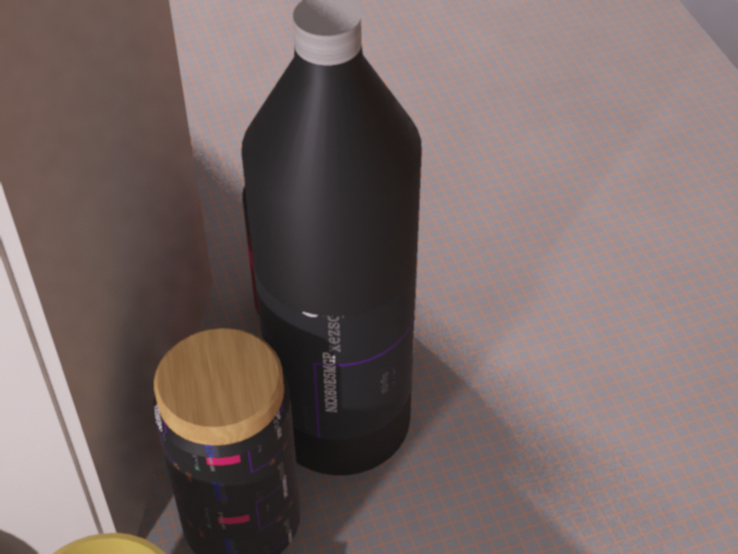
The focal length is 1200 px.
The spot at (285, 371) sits 0.670 metres from the camera.
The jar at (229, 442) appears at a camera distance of 0.592 metres.
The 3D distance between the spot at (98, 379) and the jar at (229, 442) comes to 0.074 metres.
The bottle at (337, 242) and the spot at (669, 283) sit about 0.343 metres from each other.
